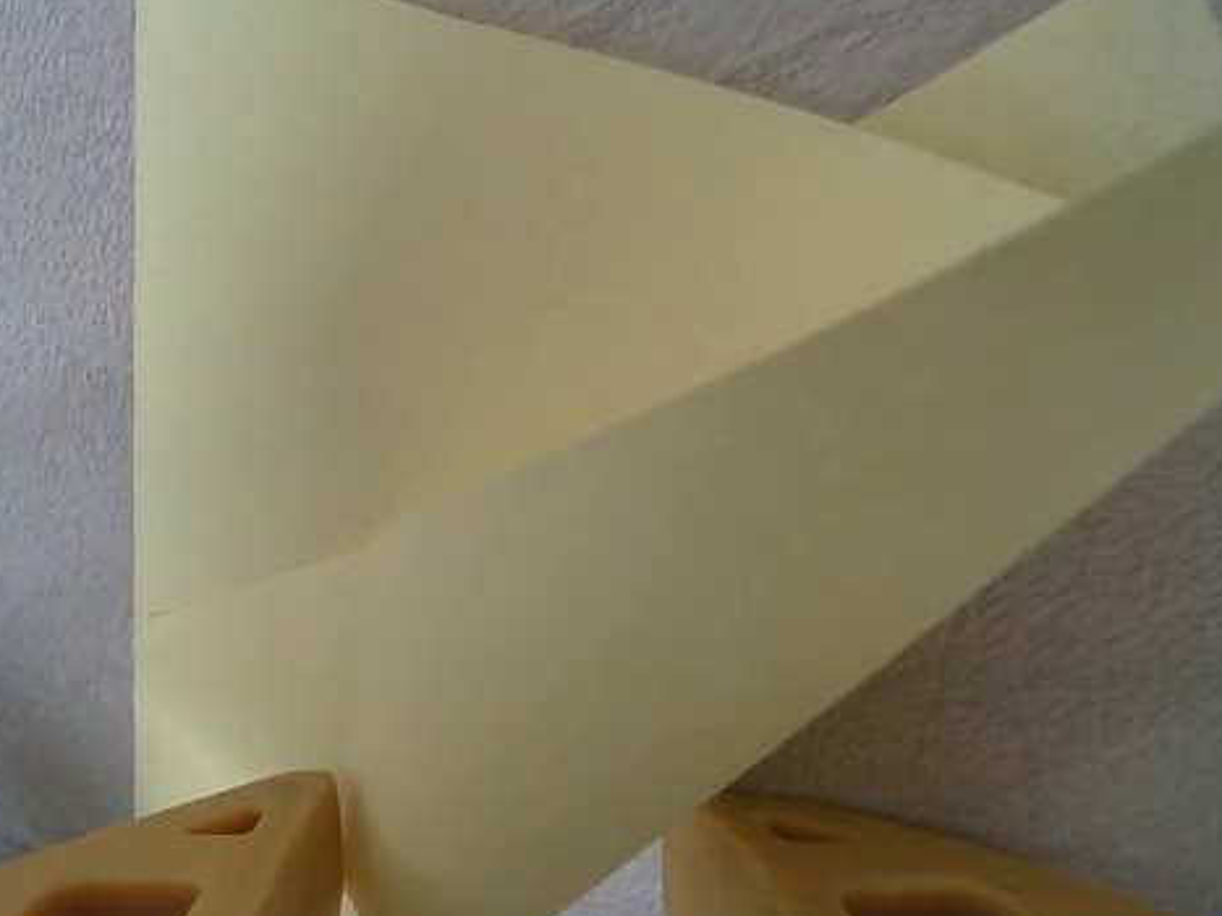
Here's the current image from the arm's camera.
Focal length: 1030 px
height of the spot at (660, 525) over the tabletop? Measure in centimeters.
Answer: 0.0
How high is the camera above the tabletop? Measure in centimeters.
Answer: 6.6
